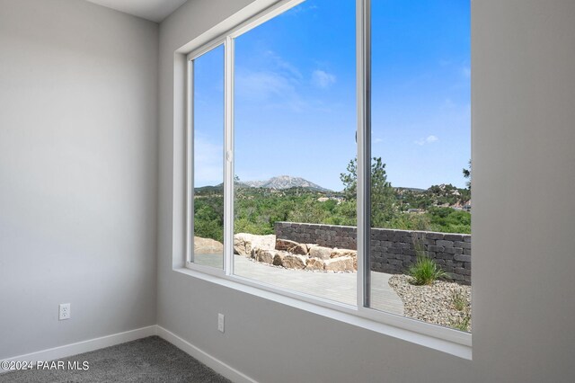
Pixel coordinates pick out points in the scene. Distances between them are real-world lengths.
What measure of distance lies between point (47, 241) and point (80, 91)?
44.7 inches

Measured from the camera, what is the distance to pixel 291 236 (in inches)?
92.9

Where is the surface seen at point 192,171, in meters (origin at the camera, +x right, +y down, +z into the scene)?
(-0.78, -0.17, 3.20)

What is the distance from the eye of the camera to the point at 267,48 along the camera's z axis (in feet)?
8.23

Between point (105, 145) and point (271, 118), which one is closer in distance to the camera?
point (271, 118)

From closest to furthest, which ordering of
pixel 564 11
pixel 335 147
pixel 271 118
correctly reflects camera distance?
1. pixel 564 11
2. pixel 335 147
3. pixel 271 118

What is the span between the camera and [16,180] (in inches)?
104

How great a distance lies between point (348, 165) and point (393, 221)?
387mm

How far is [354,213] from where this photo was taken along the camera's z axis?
1.98 meters

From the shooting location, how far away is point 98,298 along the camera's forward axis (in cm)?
302

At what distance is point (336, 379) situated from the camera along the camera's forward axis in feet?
6.04

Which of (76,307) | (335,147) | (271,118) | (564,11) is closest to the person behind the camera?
(564,11)

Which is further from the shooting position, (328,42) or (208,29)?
(208,29)

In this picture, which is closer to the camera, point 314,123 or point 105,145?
point 314,123

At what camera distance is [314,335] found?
6.43 ft

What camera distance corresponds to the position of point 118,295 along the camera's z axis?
3.12 metres

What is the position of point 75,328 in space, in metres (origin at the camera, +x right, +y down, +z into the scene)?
(-1.59, 1.03, 2.91)

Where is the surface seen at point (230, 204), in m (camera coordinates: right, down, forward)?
(-0.42, 0.10, 2.84)

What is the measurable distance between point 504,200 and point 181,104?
2589 mm

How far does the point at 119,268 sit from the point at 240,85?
175 centimetres

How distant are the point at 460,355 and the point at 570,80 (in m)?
1.00

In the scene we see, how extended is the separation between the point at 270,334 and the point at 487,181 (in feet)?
4.74

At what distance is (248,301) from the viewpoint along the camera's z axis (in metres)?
2.39
